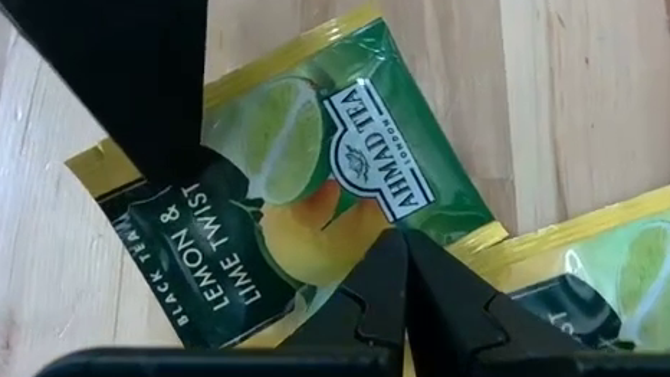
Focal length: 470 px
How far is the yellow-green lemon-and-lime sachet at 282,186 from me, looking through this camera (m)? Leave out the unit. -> 0.131
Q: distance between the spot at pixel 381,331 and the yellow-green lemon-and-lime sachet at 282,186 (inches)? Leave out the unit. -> 2.9
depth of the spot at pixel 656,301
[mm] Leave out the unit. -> 124
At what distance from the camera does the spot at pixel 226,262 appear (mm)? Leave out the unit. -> 130
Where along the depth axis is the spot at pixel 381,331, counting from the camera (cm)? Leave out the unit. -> 6.2
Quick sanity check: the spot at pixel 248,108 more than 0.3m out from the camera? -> nope
